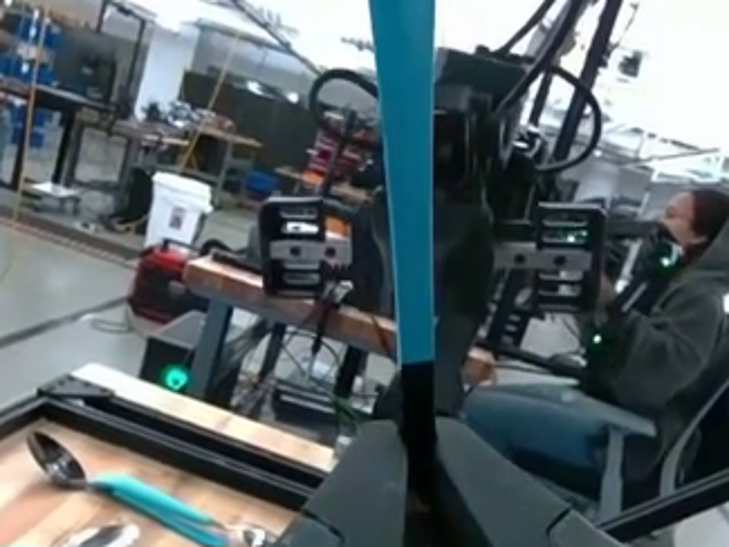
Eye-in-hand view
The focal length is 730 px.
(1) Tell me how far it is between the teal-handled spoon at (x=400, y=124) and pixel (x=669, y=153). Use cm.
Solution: About 539.7 centimetres
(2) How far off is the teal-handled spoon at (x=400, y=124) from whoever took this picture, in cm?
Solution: About 9.1 centimetres
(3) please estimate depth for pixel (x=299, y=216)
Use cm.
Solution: About 40.9 centimetres
